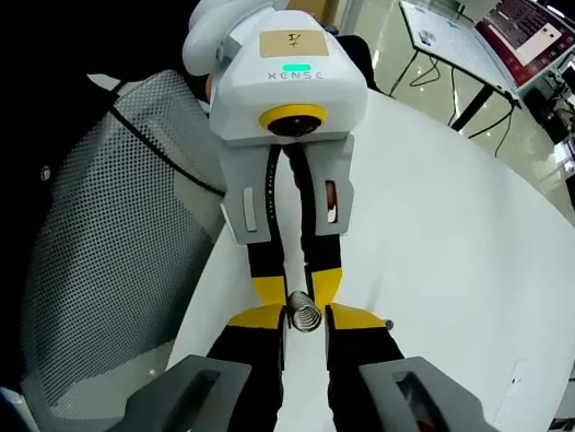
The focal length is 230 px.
[INFO] closer one (pixel (370, 18), pixel (424, 63)): pixel (424, 63)
[INFO] closer to camera (pixel (259, 44) vs pixel (120, 219)): pixel (259, 44)
[INFO] pixel (374, 247) or pixel (395, 71) in front: pixel (374, 247)
